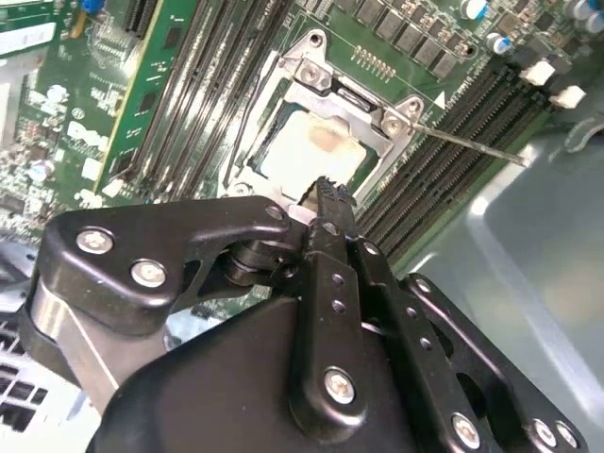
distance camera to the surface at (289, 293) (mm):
100
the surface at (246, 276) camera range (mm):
108
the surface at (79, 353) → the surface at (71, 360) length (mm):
4
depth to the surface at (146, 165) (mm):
192
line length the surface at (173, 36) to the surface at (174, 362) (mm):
134
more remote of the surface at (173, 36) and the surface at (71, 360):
surface at (173, 36)
